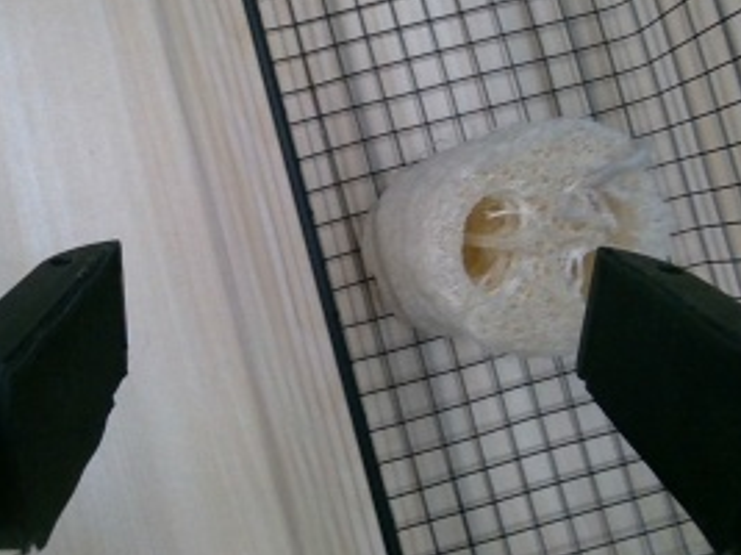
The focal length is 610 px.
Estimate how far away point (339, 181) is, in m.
0.232
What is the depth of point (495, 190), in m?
0.149
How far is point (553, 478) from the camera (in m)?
0.228
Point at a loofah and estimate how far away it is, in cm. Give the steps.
Pixel: (517, 237)
Edges: (484, 138), (563, 354)
Apparent span = √((563 − 484)² + (354 − 138)²) = 230 px
Actual span ≈ 5.9 cm
Distance = focal length × actual span ÷ apparent span = 610 × 5.9 ÷ 230 = 15.6 cm
